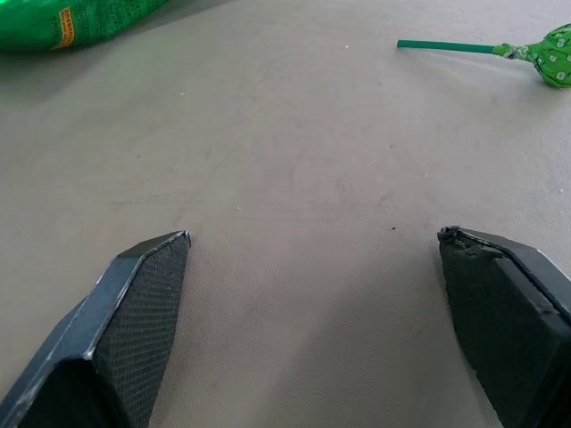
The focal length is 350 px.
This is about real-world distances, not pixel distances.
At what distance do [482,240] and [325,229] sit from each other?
4.4 centimetres

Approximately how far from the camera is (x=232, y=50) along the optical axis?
0.18 metres

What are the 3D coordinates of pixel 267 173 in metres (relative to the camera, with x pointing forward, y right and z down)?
(0.126, -0.005, -0.014)

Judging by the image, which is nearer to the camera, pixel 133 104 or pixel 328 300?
pixel 328 300

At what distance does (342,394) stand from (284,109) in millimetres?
109

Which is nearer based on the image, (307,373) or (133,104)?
(307,373)

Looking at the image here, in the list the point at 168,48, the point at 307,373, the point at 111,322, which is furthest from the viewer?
the point at 168,48

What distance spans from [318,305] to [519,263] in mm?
48

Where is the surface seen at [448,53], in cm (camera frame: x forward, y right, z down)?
(16.7, 8.0, -7.7)

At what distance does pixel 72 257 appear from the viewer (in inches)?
4.31

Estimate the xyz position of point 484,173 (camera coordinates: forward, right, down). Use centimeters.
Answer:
(12.1, 7.1, -1.4)

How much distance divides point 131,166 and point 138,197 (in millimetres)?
16

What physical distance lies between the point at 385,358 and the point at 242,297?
40 mm

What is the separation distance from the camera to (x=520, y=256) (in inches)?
2.76

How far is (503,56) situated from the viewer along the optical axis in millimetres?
155

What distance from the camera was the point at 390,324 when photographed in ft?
0.30

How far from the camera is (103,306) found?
0.06 m

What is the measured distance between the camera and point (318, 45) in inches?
7.03

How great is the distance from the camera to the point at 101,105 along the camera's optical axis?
0.518 feet

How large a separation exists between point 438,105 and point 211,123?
94 mm

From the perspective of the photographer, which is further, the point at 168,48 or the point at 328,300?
the point at 168,48

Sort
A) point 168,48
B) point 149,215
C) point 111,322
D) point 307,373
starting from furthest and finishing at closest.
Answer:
point 168,48, point 149,215, point 307,373, point 111,322

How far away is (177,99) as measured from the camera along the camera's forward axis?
15.6 cm
